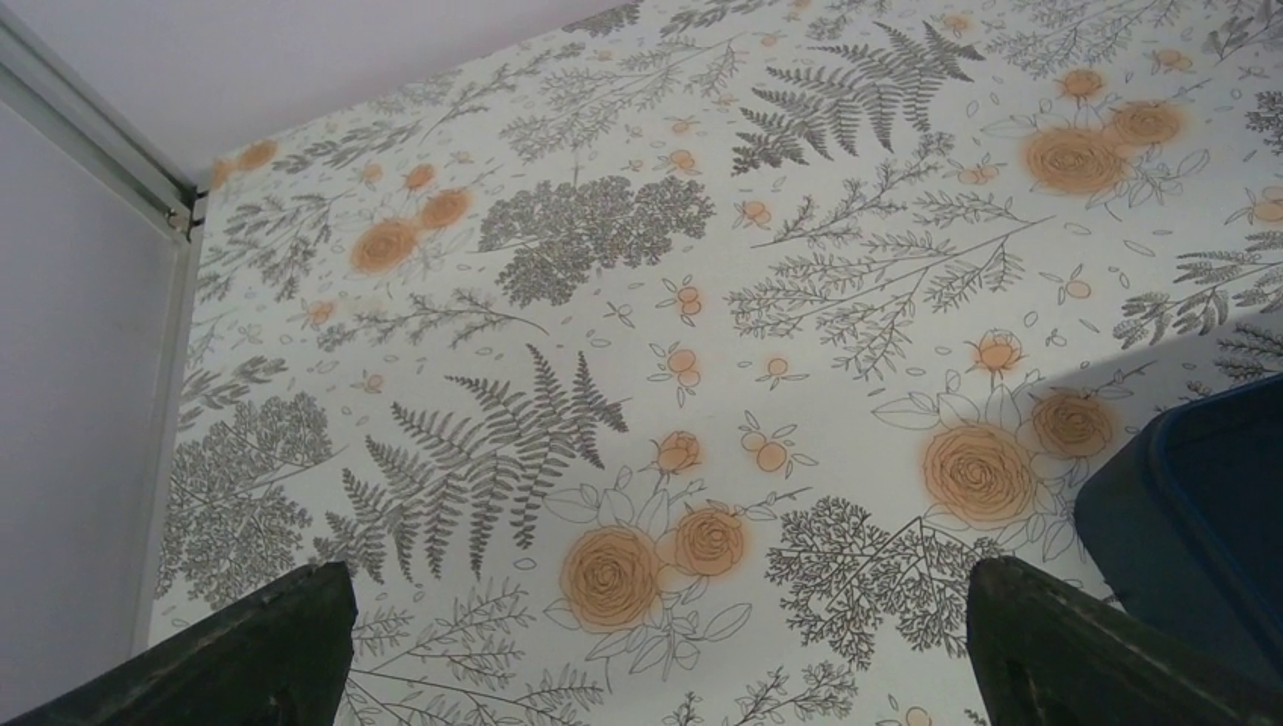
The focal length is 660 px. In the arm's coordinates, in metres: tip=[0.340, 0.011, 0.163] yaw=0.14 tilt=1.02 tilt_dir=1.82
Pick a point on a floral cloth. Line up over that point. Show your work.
Floral cloth: pixel (705, 310)
Spot straight below the gripper: (742, 701)
Offset right in the picture: about -0.003 m
Offset up in the picture: about 0.165 m
Picture right, in the arm's axes = (cos(yaw), sin(yaw)) = (cos(0.14), sin(0.14)) = (0.990, 0.140)
Picture up, in the arm's axes = (-sin(yaw), cos(yaw)) = (-0.140, 0.990)
Move = offset right * picture right + offset up * picture up = -0.003 * (0.990, 0.140) + 0.165 * (-0.140, 0.990) = (-0.026, 0.163) m
Goal = tip + move = (0.340, 0.011) + (-0.026, 0.163) = (0.314, 0.174) m
Length of the move = sqrt((-0.026)^2 + 0.163^2) = 0.165 m
Lined up before moving (within 0.02 m)? 0.165 >= 0.02, so no
